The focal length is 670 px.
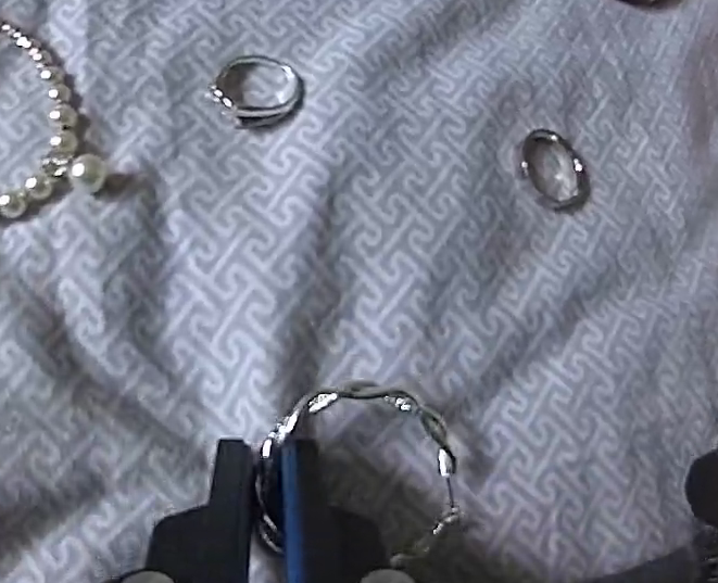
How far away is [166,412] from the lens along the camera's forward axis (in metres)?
0.119

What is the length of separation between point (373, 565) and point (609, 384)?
0.296 feet

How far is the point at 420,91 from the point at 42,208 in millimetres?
92

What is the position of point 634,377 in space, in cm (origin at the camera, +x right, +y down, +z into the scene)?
(6.8, 2.1, 15.3)

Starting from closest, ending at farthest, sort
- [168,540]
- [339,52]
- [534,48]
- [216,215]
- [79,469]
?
[168,540] → [79,469] → [216,215] → [339,52] → [534,48]

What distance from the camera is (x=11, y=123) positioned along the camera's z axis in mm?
126

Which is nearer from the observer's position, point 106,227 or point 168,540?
point 168,540

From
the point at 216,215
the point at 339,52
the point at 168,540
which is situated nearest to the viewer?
the point at 168,540

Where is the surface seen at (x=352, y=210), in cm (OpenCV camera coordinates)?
(-0.1, -1.7, 14.2)

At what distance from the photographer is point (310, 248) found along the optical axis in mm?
137

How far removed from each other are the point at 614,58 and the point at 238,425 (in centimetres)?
15.5

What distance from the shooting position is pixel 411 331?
0.138 meters

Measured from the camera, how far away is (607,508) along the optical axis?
14.1cm

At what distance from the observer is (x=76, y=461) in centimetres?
11.1

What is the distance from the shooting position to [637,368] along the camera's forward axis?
15.4cm

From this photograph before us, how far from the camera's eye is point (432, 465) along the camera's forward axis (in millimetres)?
132

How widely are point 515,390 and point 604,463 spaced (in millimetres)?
29

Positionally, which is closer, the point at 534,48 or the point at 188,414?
the point at 188,414

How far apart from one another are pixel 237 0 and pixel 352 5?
0.030 m

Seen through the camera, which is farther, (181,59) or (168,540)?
(181,59)

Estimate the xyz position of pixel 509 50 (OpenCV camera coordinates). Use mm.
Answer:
(43, -66, 173)

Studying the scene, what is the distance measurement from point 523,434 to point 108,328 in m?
0.089

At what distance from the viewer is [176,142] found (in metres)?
0.136
